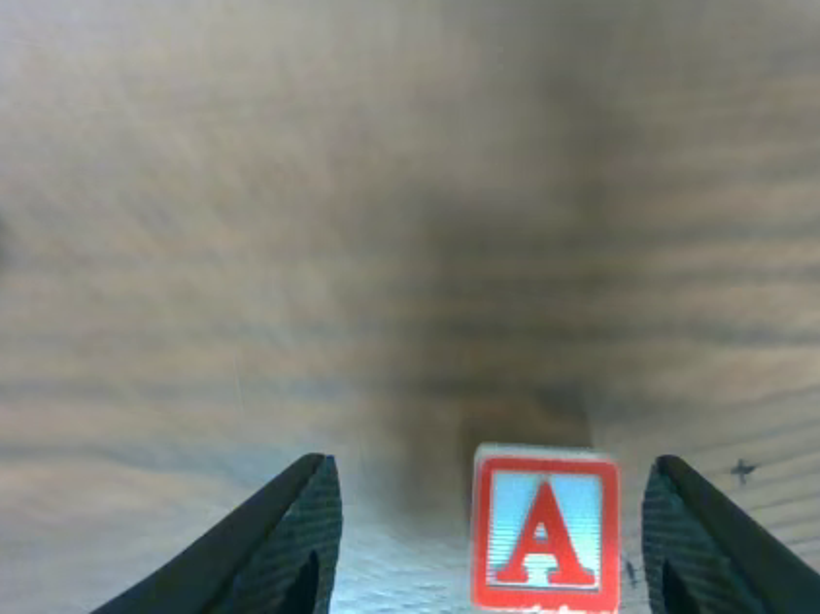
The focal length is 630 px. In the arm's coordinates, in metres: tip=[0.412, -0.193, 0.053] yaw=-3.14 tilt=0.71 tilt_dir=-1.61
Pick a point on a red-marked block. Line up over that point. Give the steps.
Red-marked block: pixel (545, 488)
Where the gripper would land: (475, 471)
Offset right in the picture ≈ 0.014 m
Offset up in the picture ≈ -0.003 m
Picture right, in the arm's axes = (cos(yaw), sin(yaw)) = (cos(-3.14), sin(-3.14)) = (-1.000, -0.002)
Picture up, in the arm's axes = (-sin(yaw), cos(yaw)) = (0.002, -1.000)
Move = offset right × picture right + offset up × picture up = 0.014 × (-1.000, -0.002) + (-0.003) × (0.002, -1.000) = (-0.014, 0.003) m
New position = tip + move = (0.412, -0.193) + (-0.014, 0.003) = (0.398, -0.190) m
Distance to move = √((-0.014)² + 0.003²) = 0.014 m
Lined up before the move (within 0.02 m)? 0.014 < 0.02, so yes
